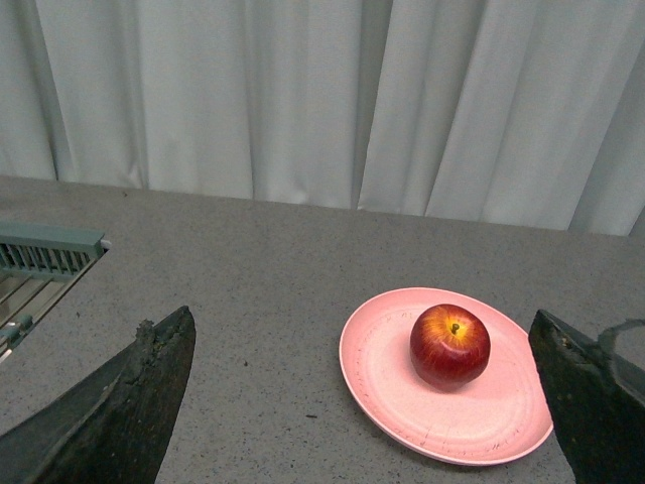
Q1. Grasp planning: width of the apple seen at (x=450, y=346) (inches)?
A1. 3

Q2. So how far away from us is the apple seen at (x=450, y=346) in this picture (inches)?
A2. 15

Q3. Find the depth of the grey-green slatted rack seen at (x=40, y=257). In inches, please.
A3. 26

